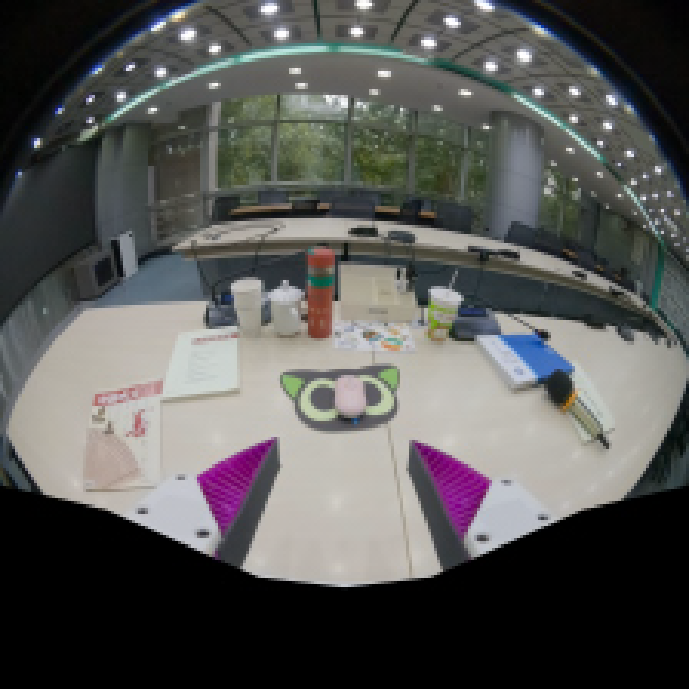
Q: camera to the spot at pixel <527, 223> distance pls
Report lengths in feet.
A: 9.9ft.
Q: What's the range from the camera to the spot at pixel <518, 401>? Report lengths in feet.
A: 1.7ft.
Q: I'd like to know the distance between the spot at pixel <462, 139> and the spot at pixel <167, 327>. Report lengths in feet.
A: 19.9ft.
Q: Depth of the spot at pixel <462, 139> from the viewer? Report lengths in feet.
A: 12.9ft.
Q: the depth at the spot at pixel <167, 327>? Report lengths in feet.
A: 2.3ft.
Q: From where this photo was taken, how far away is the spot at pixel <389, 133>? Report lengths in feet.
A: 12.9ft.
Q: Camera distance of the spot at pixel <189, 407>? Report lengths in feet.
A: 1.5ft.
